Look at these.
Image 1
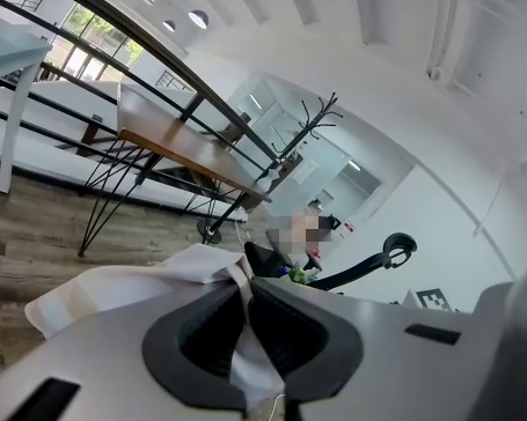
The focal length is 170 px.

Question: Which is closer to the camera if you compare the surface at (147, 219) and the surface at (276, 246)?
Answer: surface at (276, 246)

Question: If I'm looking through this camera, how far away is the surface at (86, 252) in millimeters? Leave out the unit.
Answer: 612

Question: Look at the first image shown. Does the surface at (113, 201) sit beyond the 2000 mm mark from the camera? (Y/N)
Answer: N

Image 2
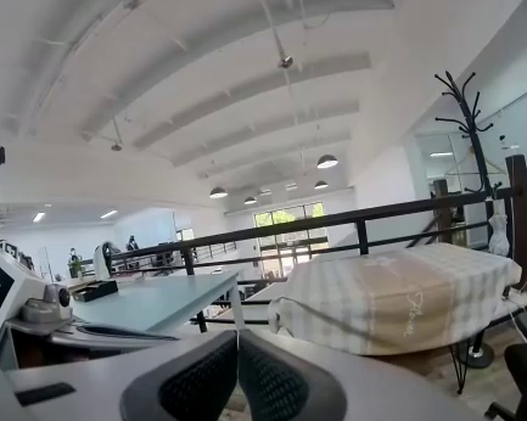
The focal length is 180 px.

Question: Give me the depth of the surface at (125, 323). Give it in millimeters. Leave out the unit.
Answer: 451

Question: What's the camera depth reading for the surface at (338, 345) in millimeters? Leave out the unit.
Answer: 552

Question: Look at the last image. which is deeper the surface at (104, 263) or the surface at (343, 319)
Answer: surface at (104, 263)

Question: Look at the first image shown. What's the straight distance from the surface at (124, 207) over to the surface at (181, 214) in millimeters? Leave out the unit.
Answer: 527

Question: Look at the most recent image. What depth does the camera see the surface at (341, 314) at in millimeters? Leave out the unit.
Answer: 550

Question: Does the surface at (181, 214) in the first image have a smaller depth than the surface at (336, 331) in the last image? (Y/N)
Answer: N

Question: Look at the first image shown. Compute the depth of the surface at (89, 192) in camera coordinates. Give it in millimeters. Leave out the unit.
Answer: 805

